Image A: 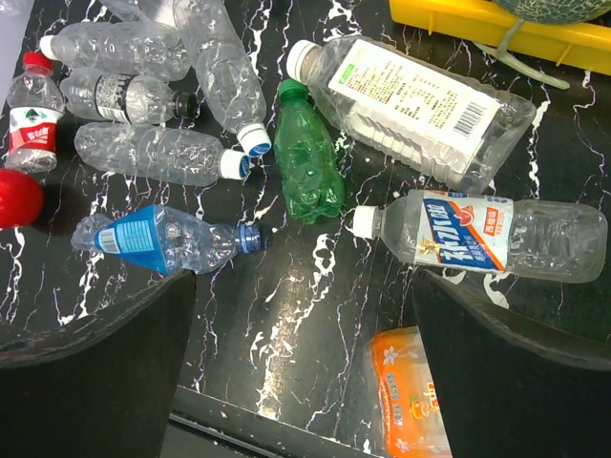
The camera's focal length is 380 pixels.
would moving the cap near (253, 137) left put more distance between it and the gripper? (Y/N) Y
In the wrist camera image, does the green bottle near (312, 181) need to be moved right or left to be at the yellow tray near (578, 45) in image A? right
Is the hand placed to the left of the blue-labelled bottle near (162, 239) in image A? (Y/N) N
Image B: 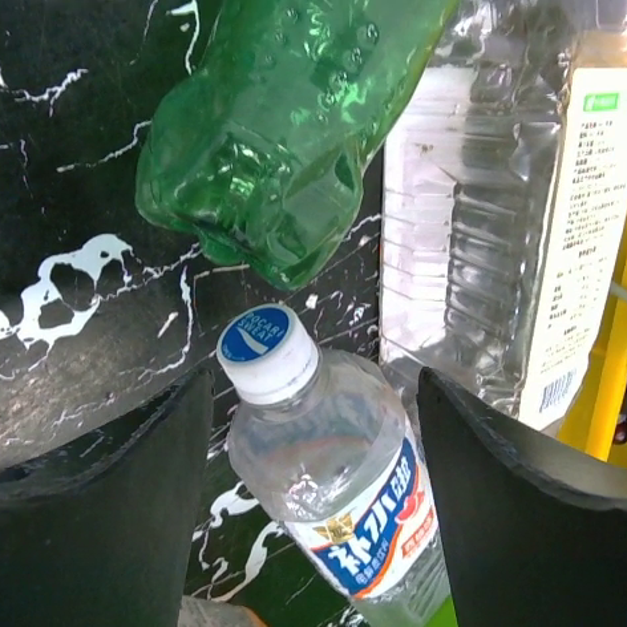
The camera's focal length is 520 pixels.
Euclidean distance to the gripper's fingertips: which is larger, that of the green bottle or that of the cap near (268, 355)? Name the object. green bottle
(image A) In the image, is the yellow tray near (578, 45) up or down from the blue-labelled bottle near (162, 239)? up
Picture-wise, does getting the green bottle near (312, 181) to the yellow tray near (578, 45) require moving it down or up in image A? up
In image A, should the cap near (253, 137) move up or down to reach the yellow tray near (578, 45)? up
